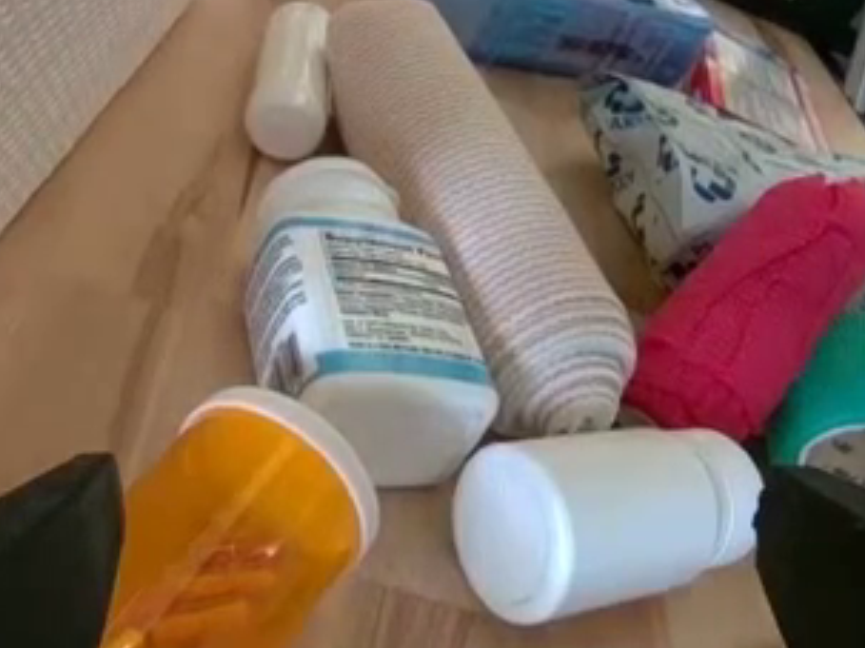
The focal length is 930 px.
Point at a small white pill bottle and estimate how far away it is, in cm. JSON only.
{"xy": [358, 321], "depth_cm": 21.6}
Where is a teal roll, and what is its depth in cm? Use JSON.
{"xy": [857, 423], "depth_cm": 27.1}
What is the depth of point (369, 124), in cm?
30.0
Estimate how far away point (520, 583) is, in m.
0.204
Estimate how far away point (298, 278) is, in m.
0.222
